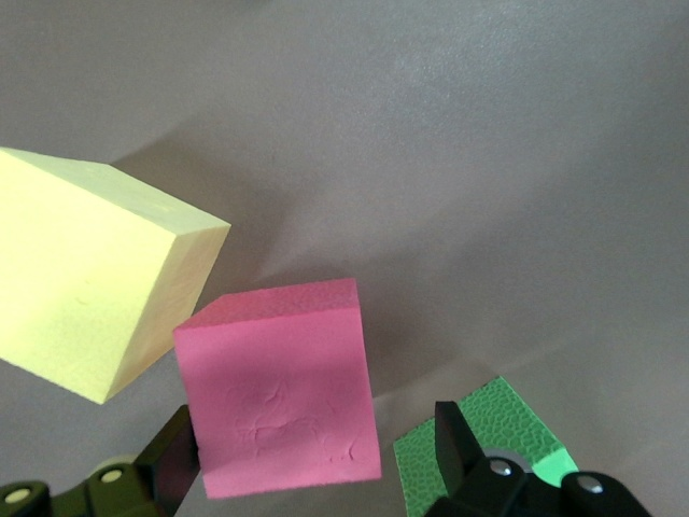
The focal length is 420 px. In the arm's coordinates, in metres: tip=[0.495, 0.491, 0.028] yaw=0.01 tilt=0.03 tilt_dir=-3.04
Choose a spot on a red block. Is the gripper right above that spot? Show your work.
Red block: pixel (283, 390)
Where the gripper would land: (319, 411)
Error right in the picture ≈ -0.009 m
Error up in the picture ≈ 0.023 m
Picture right, in the arm's axes = (cos(yaw), sin(yaw)) = (cos(0.01), sin(0.01)) = (1.000, 0.010)
Picture up, in the arm's axes = (-sin(yaw), cos(yaw)) = (-0.010, 1.000)
Move = error right × picture right + error up × picture up = -0.009 × (1.000, 0.010) + 0.023 × (-0.010, 1.000) = (-0.009, 0.023) m
Goal = tip + move = (0.495, 0.491) + (-0.009, 0.023) = (0.486, 0.514) m
Distance to move = √((-0.009)² + 0.023²) = 0.025 m
Lined up (within 0.02 m)? 0.025 ≥ 0.02, so no
